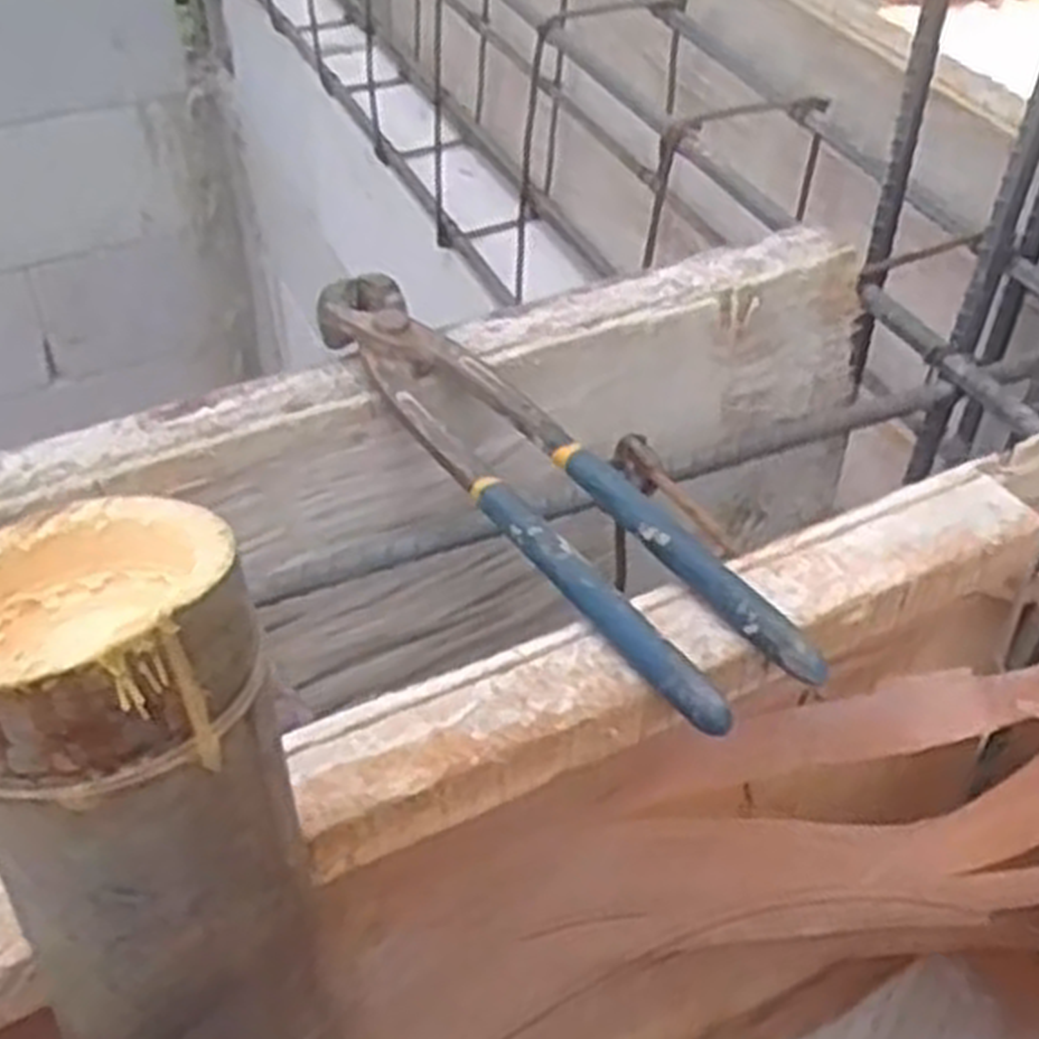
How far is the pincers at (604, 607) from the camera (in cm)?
38.9
